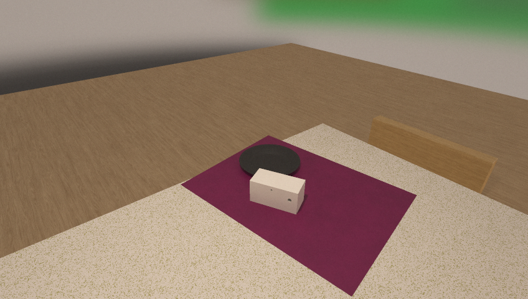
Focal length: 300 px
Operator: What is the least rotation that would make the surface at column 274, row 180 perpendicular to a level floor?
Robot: 90 deg.
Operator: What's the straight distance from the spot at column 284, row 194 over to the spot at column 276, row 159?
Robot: 231 mm.
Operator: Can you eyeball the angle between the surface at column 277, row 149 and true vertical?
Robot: 72 deg.
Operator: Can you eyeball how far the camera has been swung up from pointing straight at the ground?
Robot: 59 deg.
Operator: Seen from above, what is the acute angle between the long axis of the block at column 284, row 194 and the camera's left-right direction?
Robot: 24 deg.
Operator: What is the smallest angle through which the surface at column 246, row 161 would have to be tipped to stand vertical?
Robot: 73 deg.
